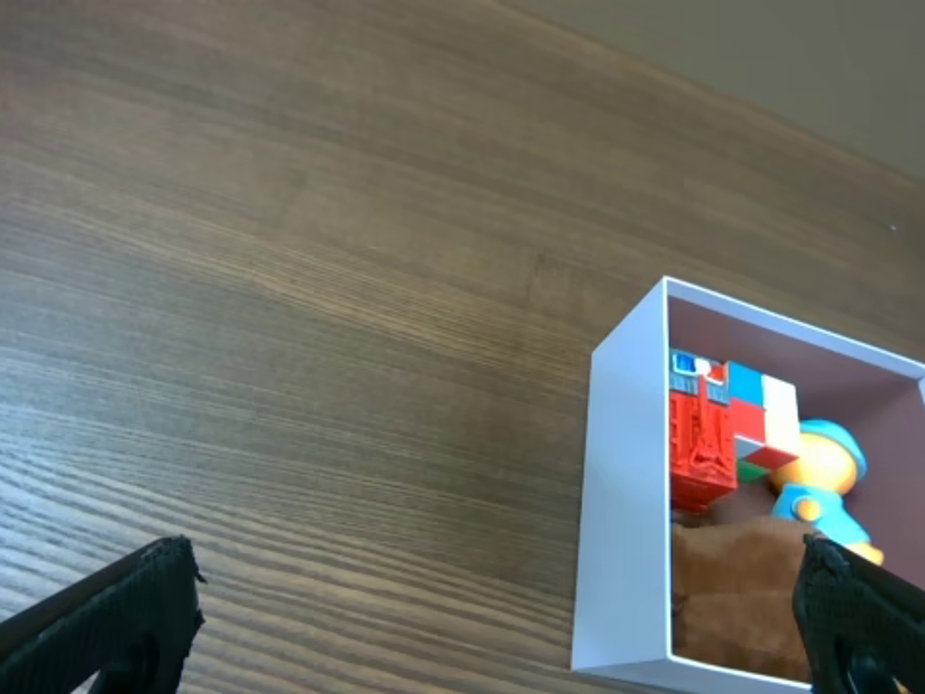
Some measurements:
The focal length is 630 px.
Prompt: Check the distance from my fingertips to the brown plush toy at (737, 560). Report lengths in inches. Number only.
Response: 10.2

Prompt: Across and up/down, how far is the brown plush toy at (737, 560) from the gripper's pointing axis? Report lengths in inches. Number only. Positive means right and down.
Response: 4.7, 6.4

